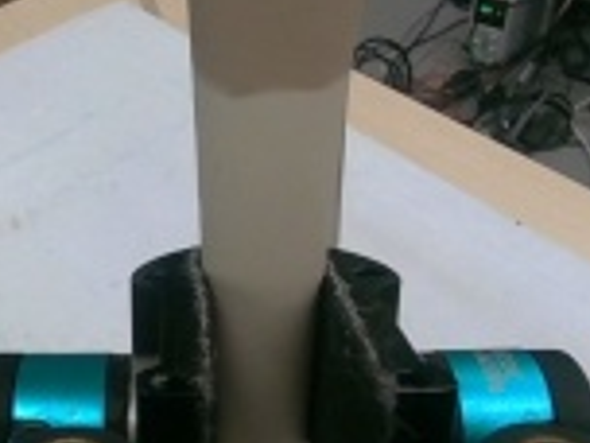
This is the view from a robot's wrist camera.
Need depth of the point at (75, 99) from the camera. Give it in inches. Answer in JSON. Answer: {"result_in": 23.5}
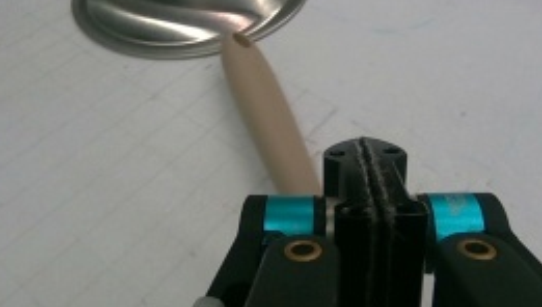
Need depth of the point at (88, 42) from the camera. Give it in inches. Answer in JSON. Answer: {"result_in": 10.3}
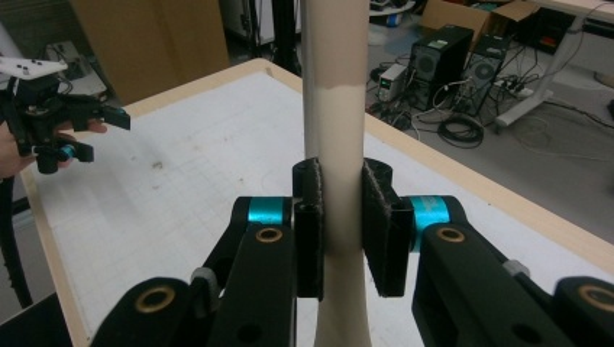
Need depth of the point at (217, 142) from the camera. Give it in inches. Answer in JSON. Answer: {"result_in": 23.0}
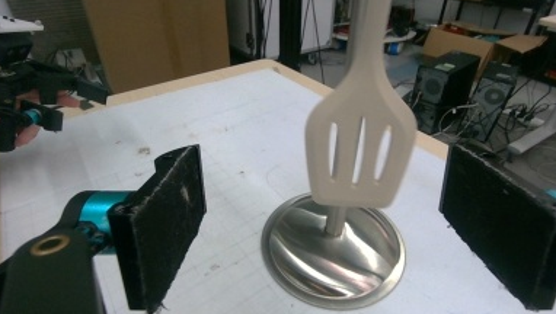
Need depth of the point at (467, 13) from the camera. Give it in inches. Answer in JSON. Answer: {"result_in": 108.3}
